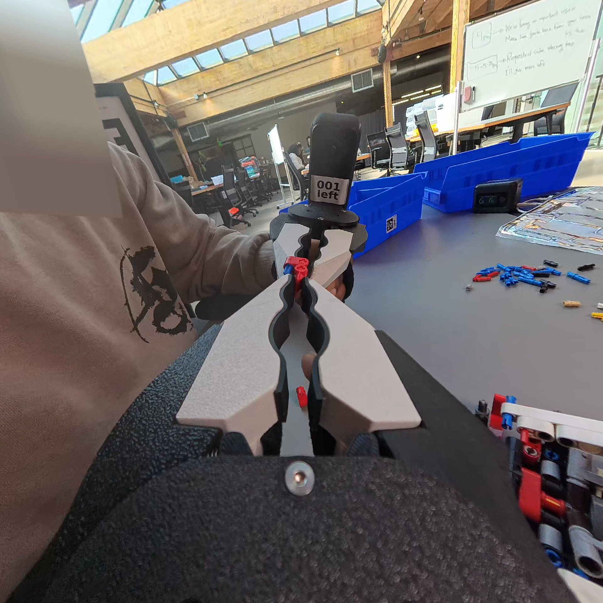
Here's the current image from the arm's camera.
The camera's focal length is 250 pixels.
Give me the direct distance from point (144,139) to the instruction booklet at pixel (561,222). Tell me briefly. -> Close to 0.926m.
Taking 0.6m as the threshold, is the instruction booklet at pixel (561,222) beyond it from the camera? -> nope
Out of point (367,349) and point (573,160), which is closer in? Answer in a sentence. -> Point (367,349) is in front.
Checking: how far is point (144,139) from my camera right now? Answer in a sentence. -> The depth is 0.680m.
